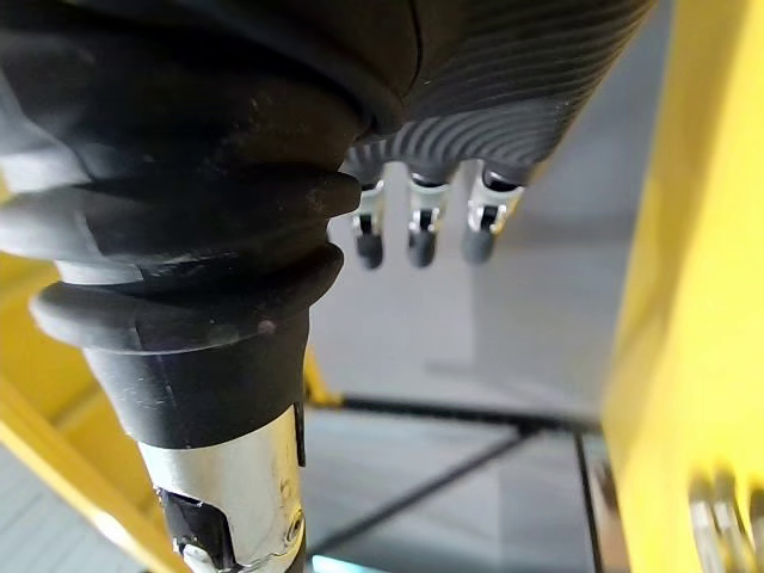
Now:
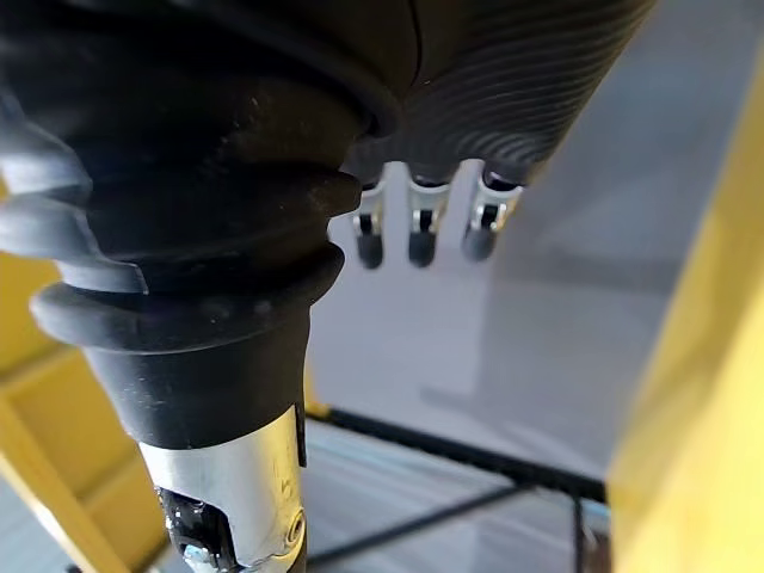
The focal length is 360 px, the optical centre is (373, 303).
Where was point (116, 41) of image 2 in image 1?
on the gripper
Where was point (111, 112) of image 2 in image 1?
on the gripper
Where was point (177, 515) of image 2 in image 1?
on the gripper
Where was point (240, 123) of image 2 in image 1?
on the gripper
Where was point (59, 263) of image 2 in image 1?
on the gripper
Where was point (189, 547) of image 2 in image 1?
on the gripper
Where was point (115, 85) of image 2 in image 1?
on the gripper
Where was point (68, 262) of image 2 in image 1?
on the gripper
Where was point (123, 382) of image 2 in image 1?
on the gripper
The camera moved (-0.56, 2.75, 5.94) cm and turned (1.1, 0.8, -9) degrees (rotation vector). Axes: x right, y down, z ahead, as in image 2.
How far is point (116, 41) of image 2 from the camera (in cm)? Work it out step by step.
Match in image 1: it moves with the camera, so can't triangulate
Depth by eye ≈ 3.5 cm
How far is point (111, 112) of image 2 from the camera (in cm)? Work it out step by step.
Match in image 1: it moves with the camera, so can't triangulate
Depth by eye ≈ 3.8 cm
